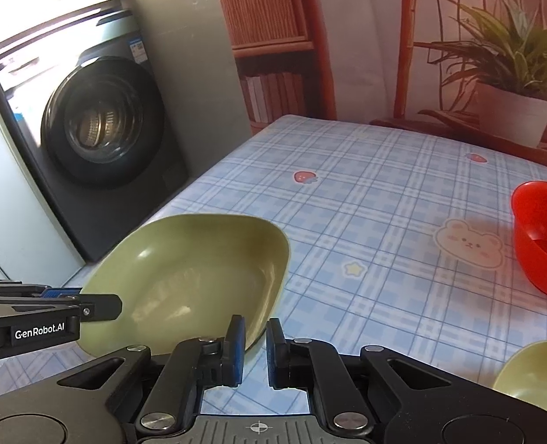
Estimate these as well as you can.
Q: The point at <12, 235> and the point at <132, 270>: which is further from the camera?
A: The point at <12, 235>.
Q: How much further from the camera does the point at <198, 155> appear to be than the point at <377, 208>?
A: 111.5 cm.
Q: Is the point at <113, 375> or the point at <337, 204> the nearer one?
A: The point at <113, 375>.
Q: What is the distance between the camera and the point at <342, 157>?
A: 39.7 cm.
